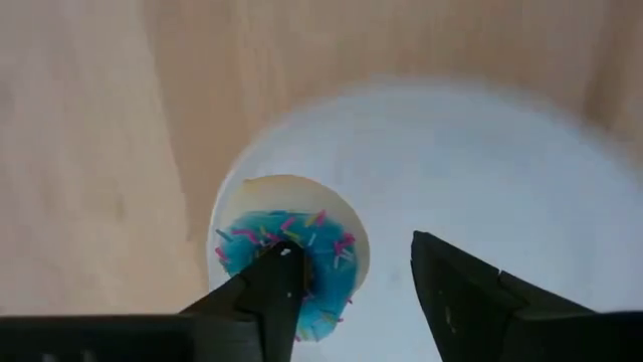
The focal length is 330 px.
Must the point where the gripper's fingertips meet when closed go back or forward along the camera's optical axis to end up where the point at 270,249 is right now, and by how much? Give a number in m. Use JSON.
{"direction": "back", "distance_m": 0.020}

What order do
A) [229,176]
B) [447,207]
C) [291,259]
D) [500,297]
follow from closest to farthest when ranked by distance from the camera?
[500,297]
[291,259]
[447,207]
[229,176]

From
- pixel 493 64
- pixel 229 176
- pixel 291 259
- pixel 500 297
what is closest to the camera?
pixel 500 297

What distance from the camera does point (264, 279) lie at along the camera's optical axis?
72mm

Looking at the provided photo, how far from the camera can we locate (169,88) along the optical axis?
162mm

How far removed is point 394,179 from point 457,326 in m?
0.078

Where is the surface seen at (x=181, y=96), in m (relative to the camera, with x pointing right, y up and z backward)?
(-0.071, 0.044, -0.162)

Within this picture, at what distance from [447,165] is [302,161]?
0.065 meters

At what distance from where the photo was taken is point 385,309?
0.178m

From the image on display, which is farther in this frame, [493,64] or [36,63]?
[36,63]

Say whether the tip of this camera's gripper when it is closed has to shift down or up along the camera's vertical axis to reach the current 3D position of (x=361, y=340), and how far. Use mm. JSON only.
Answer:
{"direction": "down", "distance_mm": 73}

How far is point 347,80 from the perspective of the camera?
0.451 feet

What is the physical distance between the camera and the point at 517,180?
12.9cm

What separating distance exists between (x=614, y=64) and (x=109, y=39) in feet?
0.704

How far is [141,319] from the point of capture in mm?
36

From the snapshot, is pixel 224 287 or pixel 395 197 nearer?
pixel 224 287

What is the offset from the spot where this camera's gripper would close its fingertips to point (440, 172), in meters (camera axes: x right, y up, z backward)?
(0.040, 0.024, -0.029)

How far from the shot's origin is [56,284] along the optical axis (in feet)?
0.877

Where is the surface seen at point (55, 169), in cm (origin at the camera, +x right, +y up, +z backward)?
(-17.5, 1.0, -20.9)

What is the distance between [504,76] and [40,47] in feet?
0.746

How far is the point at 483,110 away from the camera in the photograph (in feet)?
0.419

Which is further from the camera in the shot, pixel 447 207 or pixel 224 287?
pixel 447 207

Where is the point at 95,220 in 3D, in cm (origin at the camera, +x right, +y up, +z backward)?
(-15.6, -2.5, -22.0)

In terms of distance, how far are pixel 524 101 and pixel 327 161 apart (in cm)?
8.4

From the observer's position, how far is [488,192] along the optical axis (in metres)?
0.136

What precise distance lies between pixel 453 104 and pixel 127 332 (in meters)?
0.129

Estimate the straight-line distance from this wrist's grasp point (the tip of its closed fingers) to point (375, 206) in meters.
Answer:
0.048
